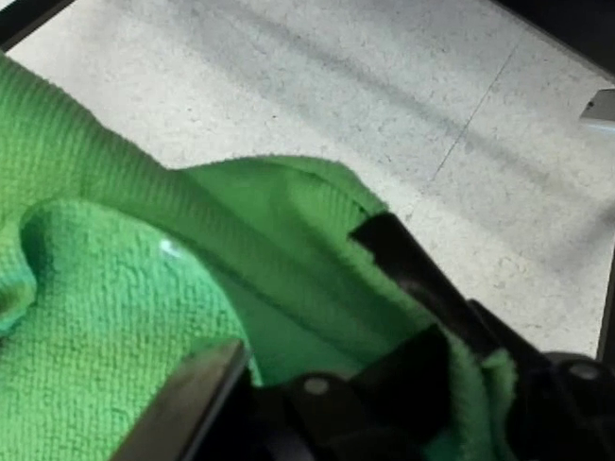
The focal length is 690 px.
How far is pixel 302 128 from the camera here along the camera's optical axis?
81.8cm

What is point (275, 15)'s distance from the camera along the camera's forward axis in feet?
2.633

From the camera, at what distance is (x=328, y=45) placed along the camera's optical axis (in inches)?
31.33

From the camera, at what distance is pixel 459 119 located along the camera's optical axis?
780 millimetres

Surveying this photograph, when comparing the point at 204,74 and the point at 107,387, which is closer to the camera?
the point at 107,387

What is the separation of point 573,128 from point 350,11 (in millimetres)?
279

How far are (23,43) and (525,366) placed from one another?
0.872 metres

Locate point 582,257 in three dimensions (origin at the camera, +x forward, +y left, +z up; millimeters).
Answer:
(778, -316, -31)

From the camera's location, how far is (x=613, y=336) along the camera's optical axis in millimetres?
640

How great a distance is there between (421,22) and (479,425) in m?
0.725

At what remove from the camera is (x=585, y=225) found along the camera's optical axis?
0.771 m

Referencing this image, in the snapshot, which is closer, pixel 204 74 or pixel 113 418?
pixel 113 418

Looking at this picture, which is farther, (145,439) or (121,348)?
(121,348)

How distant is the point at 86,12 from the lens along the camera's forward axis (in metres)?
0.848

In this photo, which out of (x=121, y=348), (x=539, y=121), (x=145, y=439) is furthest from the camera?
(x=539, y=121)

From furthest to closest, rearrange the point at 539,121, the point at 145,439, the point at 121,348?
the point at 539,121 → the point at 121,348 → the point at 145,439

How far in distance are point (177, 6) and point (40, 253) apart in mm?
719

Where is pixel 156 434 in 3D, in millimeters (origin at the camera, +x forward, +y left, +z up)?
(105, 23, -31)

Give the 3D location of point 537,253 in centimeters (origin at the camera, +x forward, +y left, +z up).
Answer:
(78.8, -26.6, -2.7)

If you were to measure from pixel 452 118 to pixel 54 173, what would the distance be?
66.1cm

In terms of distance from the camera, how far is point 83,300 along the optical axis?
6.35 inches

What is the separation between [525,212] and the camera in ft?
2.565

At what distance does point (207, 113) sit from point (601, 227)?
1.558ft
